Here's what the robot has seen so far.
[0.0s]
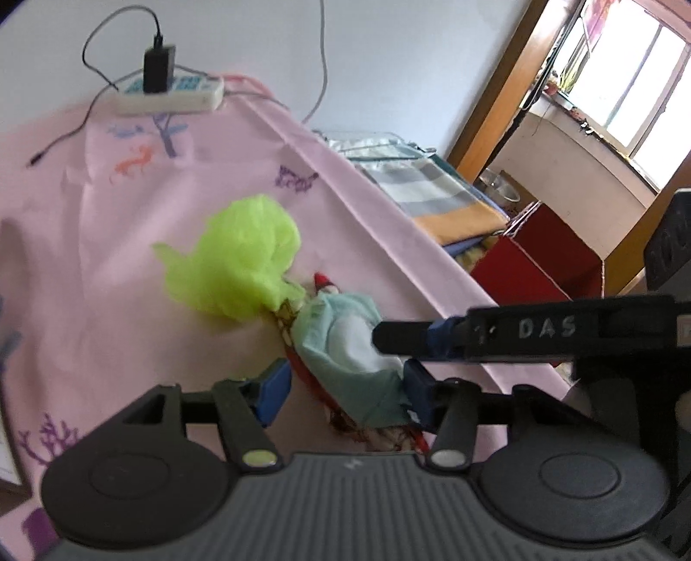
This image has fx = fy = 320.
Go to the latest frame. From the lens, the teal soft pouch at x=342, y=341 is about 7 inches away.
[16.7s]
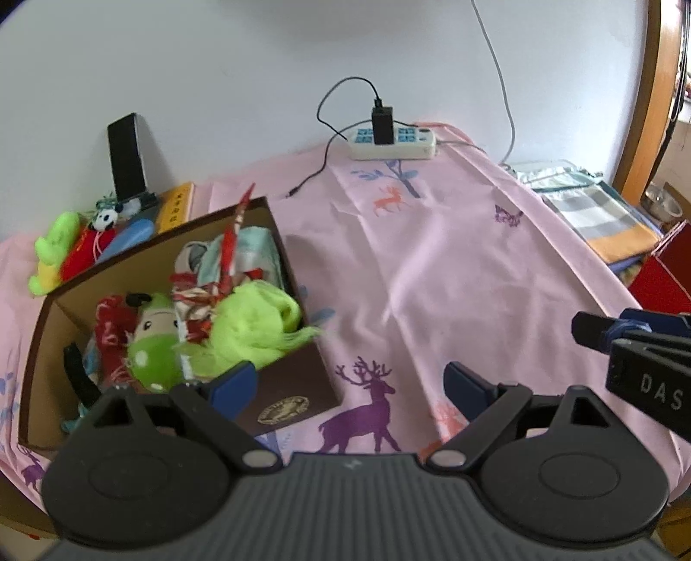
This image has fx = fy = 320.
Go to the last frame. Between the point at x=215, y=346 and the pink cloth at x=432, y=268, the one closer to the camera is the point at x=215, y=346.
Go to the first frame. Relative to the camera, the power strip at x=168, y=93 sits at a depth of 13 inches.
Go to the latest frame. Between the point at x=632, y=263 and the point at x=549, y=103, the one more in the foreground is the point at x=632, y=263.
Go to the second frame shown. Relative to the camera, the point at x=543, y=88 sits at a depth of 26 inches.
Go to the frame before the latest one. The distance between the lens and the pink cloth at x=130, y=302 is 7 inches.
